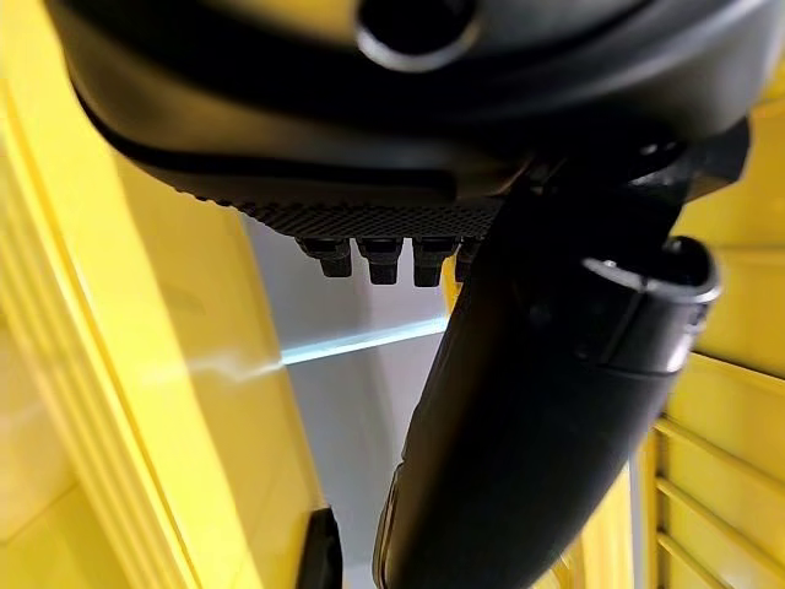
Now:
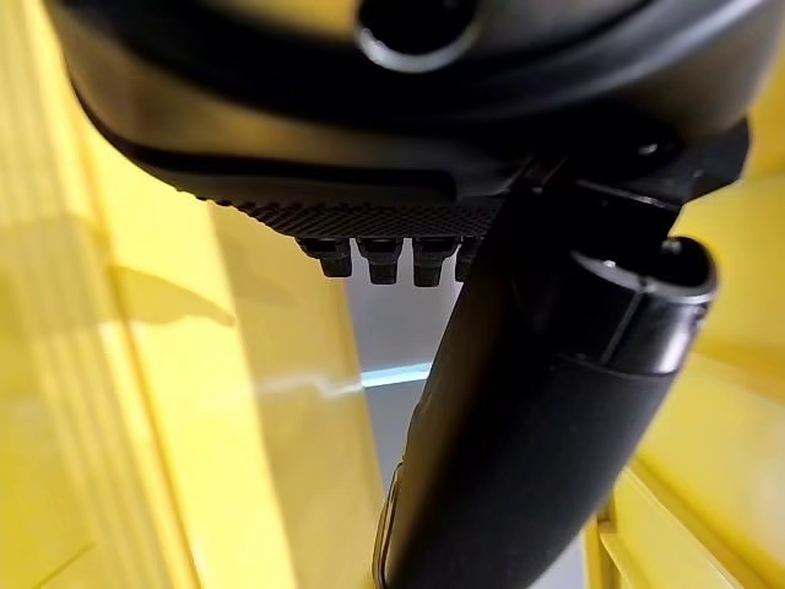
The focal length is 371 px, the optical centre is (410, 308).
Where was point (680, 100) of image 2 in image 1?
on the gripper
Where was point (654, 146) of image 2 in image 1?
on the gripper
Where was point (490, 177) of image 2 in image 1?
on the gripper
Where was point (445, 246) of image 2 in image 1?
on the gripper
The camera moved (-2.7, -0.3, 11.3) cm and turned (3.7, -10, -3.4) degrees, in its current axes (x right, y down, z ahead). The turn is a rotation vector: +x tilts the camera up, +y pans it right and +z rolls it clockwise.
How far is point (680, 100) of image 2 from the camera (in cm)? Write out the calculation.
Match in image 1: it moves with the camera, so can't triangulate
Depth by eye: about 4.9 cm
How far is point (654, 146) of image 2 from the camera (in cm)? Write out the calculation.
Match in image 1: it moves with the camera, so can't triangulate
Depth by eye: about 5.4 cm
